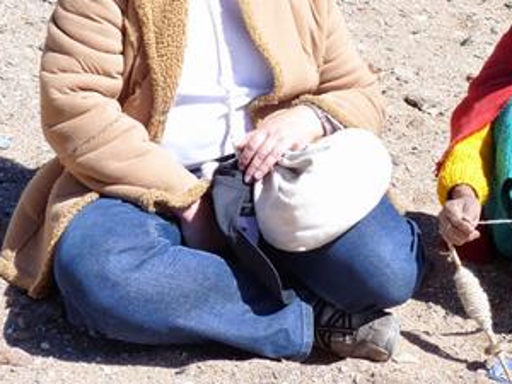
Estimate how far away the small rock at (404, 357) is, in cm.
277.7
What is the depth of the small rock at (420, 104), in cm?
449.2
